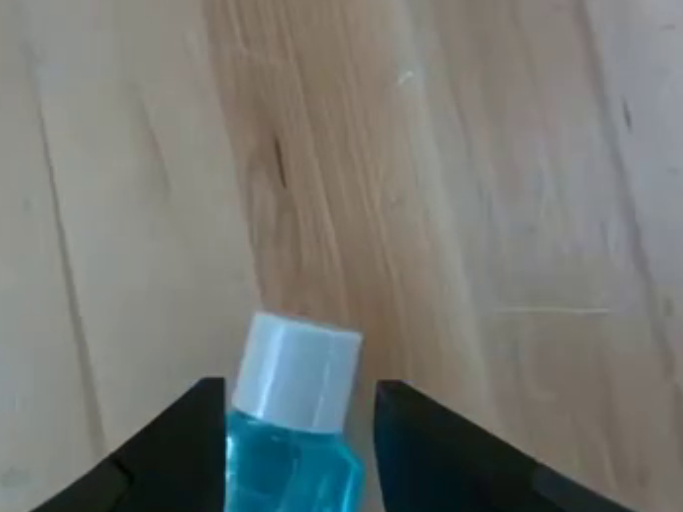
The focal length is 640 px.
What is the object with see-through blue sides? A small bottle with a white cap
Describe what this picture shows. A small clear blue bottle with a white cap sits between two black gripper fingers over a light wooden surface.
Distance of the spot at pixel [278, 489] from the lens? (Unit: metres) 0.121 meters.
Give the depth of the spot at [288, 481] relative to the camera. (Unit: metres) 0.121 meters.
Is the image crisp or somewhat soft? Somewhat soft and blurry
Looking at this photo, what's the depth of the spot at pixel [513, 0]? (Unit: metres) 0.141 meters.
